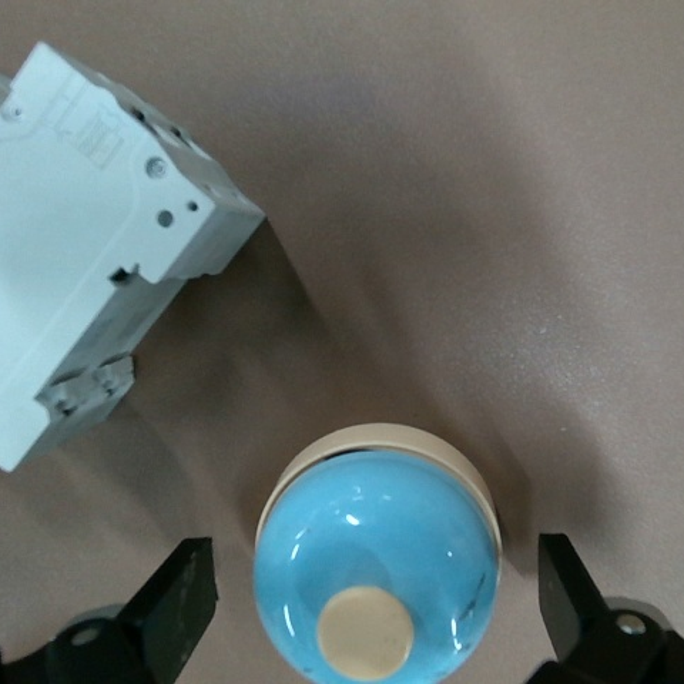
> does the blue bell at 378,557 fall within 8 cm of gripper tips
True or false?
True
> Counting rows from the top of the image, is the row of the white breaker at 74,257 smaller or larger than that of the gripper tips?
Smaller
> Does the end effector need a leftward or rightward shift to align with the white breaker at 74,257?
Left
